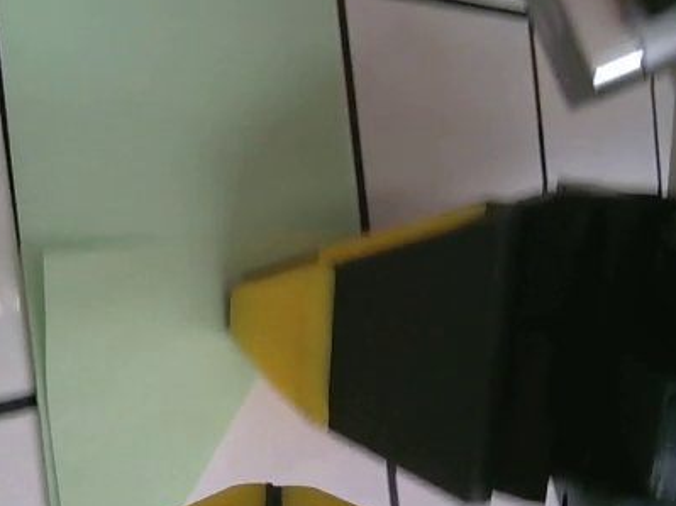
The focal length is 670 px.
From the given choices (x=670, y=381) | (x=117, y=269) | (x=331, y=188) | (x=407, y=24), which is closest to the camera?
(x=670, y=381)

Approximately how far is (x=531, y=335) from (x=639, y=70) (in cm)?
5.1

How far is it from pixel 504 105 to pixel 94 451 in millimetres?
186

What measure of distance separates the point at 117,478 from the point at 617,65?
0.132 meters

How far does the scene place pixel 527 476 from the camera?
134mm

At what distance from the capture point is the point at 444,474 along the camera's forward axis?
0.134 metres

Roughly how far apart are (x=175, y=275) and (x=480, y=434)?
7.7 centimetres

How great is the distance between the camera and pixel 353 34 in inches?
7.97

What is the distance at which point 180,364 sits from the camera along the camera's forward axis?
0.158m

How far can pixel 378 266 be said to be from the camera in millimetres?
132

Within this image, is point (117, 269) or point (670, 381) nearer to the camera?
point (670, 381)

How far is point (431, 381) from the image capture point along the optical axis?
0.132m

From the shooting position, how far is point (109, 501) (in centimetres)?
14.4

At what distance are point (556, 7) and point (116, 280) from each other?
0.106 m

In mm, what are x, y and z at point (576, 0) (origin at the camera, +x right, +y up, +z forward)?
(43, 46, 128)

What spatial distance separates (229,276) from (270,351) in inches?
1.05

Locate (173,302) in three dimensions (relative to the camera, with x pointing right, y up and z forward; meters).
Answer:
(-0.040, -0.012, 0.158)

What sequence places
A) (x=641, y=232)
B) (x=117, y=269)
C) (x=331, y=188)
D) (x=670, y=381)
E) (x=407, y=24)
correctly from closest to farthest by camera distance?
(x=670, y=381) → (x=641, y=232) → (x=117, y=269) → (x=331, y=188) → (x=407, y=24)

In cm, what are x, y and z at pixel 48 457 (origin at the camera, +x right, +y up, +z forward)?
(-6.2, -4.4, 13.5)

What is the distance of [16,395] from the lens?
132mm

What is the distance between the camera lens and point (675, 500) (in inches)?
4.20

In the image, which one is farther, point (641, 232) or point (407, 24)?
point (407, 24)

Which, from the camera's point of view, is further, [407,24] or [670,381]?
[407,24]
